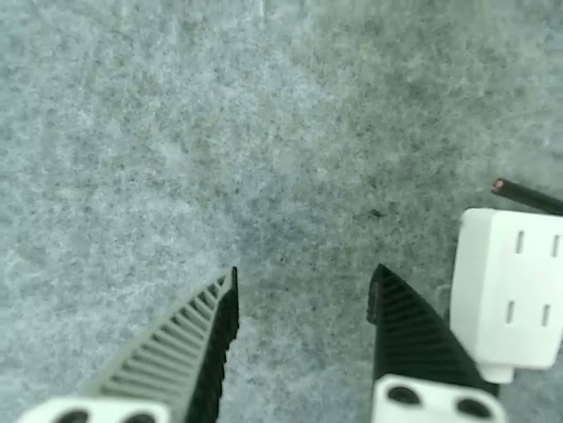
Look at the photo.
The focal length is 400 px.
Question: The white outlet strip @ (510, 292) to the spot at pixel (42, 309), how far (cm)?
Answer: 14.9 centimetres

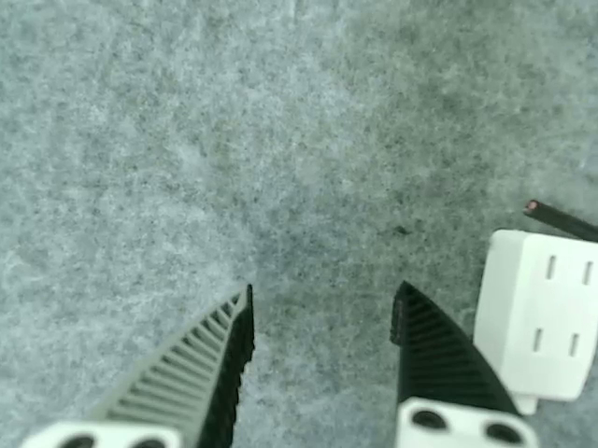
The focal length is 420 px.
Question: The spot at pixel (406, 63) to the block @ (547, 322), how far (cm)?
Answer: 8.8 centimetres

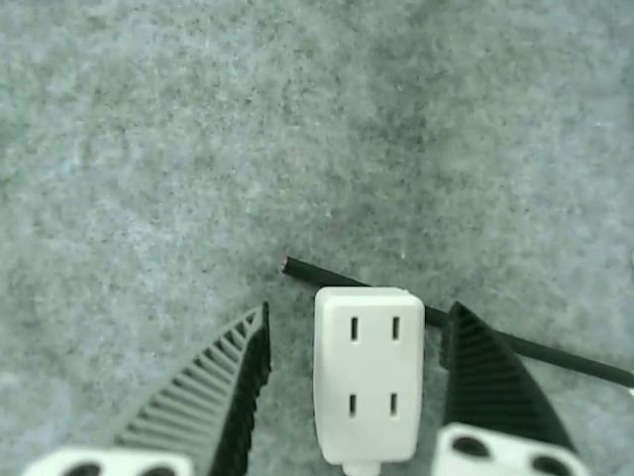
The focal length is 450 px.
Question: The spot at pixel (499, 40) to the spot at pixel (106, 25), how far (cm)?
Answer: 13.3 centimetres

